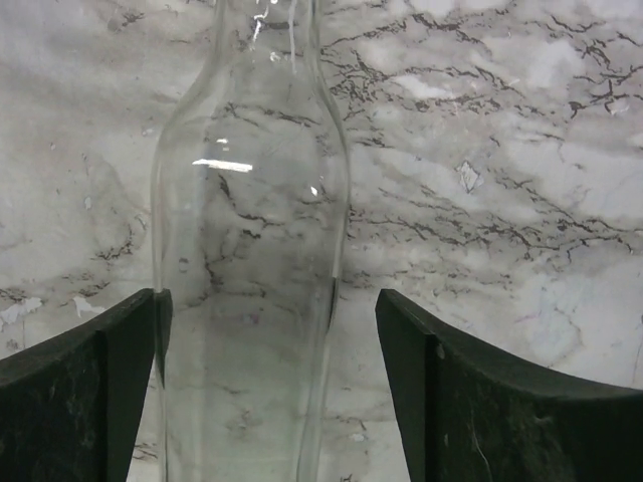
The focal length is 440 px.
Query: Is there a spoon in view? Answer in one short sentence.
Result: No, there is no spoon in view.
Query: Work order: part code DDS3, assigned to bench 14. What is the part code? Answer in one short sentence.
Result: The part code is DDS3.
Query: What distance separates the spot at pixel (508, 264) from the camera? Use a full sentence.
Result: From where the picture was taken, the spot at pixel (508, 264) is about 17.8cm away.
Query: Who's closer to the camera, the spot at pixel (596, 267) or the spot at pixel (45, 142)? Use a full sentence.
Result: Comparing the spot at pixel (596, 267) with the spot at pixel (45, 142), the nearer to the camera is the spot at pixel (45, 142).
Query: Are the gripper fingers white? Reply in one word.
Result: Black.
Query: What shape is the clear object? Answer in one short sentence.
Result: It is a long, rounded shape that narrows into a neck.
